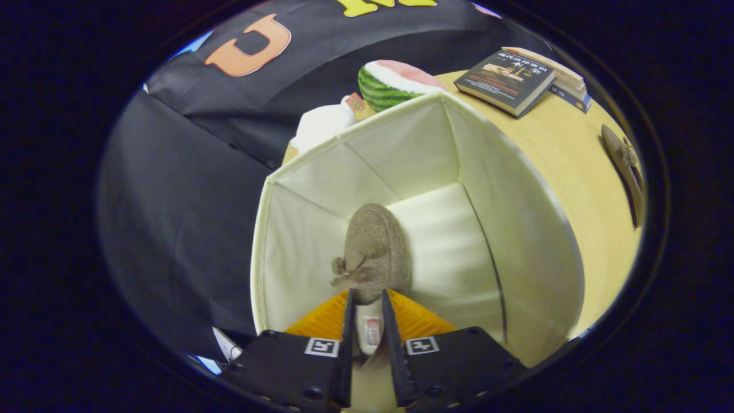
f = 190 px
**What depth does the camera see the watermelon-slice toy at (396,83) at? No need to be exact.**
Its depth is about 227 mm.

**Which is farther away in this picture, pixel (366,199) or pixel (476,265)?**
The more distant is pixel (366,199).

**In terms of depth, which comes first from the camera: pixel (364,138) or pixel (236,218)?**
Pixel (364,138).

